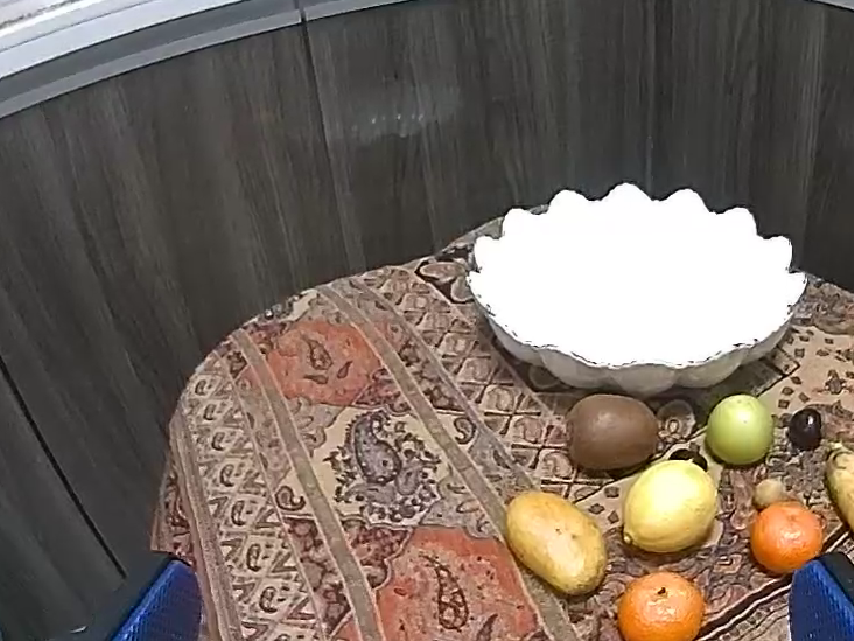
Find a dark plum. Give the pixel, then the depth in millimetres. 804,427, 487 millimetres
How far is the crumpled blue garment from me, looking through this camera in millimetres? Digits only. not found
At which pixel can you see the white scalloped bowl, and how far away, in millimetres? 638,290, 667 millimetres
